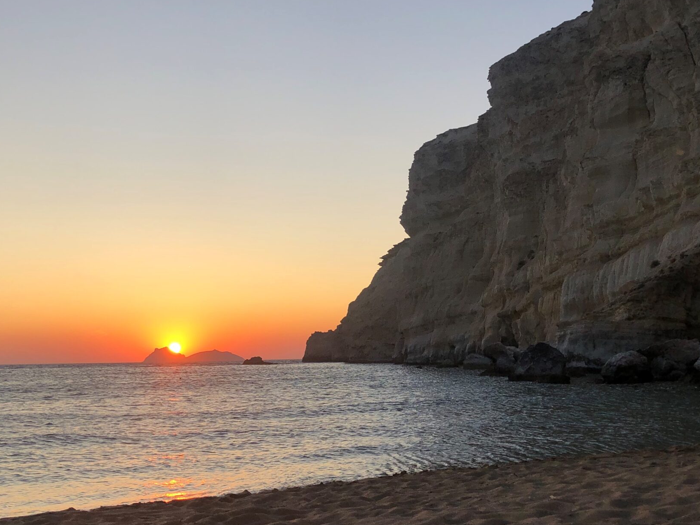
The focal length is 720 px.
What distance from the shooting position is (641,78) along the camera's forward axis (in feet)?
108

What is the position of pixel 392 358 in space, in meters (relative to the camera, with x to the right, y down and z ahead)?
(4.22, 9.44, 70.86)

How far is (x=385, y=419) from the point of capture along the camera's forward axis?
17001mm

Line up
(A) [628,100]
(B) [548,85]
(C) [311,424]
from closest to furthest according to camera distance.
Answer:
(C) [311,424]
(A) [628,100]
(B) [548,85]

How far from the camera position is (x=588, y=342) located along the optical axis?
96.7 feet

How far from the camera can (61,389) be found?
4134cm

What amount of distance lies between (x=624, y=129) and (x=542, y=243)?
426 inches

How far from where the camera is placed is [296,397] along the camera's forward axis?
87.2ft

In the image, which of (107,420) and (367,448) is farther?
(107,420)

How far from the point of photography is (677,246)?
93.7ft

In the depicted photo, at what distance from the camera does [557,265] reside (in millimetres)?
39403

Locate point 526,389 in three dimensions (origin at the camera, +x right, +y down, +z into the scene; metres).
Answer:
(5.87, 4.22, 23.55)

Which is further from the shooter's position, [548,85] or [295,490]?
[548,85]

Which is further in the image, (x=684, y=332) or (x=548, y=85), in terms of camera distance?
(x=548, y=85)

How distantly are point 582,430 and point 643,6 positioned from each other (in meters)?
27.9

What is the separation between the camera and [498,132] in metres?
50.0

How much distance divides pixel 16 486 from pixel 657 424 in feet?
32.6

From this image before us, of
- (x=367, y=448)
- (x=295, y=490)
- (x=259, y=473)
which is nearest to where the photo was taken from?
(x=295, y=490)

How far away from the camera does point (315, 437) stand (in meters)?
14.0

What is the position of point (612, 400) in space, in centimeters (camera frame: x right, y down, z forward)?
(649, 342, 1731)

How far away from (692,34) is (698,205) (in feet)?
24.1

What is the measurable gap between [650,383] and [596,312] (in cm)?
938

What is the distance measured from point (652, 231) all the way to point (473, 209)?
91.4 ft
